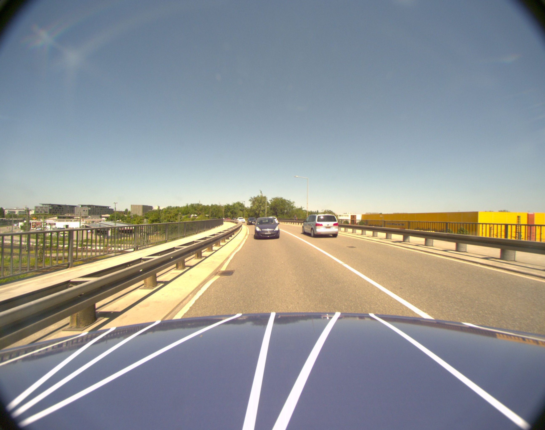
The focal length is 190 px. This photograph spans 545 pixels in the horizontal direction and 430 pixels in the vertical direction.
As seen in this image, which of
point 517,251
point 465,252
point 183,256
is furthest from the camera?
point 465,252

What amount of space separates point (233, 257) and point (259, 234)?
4.88 m

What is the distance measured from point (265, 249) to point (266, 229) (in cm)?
294

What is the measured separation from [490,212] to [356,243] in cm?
10858

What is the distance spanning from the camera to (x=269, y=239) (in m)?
12.4

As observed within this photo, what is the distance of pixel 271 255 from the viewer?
8239 mm

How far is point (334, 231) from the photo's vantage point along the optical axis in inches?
467

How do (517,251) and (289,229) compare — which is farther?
(289,229)

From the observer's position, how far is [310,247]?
988cm

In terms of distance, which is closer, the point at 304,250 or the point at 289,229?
the point at 304,250

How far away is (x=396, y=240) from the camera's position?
1170 centimetres

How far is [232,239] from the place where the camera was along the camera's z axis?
42.6 feet

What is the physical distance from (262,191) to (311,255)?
6368cm

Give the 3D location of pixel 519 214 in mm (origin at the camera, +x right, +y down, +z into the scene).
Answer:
(102225, -1288, 79622)

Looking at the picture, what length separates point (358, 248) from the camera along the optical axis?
9383mm

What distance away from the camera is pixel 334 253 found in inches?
330

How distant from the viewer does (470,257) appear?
6707 mm

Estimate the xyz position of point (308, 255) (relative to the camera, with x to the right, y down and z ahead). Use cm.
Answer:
(147, 161, 799)

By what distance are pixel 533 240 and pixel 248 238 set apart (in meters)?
13.3

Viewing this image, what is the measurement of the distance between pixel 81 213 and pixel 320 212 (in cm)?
7391

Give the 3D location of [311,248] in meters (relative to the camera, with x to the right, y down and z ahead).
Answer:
(1.90, 1.58, 9.63)

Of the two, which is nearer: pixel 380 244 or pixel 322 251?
pixel 322 251

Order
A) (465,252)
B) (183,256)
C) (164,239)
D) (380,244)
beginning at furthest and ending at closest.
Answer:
(380,244) > (164,239) > (465,252) > (183,256)
